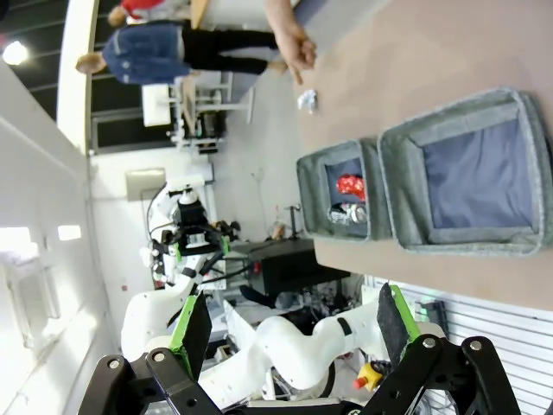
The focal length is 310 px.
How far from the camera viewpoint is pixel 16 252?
2111 millimetres

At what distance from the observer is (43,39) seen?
4197mm

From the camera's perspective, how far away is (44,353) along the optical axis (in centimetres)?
215.5

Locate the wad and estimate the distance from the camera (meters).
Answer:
(308, 101), 0.874 meters

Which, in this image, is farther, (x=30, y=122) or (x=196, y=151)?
(x=196, y=151)

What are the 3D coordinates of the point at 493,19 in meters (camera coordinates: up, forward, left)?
(0.304, 0.337, -0.342)

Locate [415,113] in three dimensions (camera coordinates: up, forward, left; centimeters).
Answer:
(19.5, 55.2, -27.2)

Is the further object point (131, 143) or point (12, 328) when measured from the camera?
point (131, 143)

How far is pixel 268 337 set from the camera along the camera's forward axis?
0.75 m

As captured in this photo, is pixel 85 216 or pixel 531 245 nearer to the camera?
pixel 531 245

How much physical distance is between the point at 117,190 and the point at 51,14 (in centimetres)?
397.2

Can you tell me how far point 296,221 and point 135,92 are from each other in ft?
14.77

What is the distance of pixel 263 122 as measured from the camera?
365.2 cm

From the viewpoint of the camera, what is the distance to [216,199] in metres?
6.49

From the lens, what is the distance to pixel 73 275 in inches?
144.89

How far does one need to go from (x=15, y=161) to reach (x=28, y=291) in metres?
1.25

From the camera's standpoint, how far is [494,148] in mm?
399

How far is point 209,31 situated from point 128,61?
0.71 m
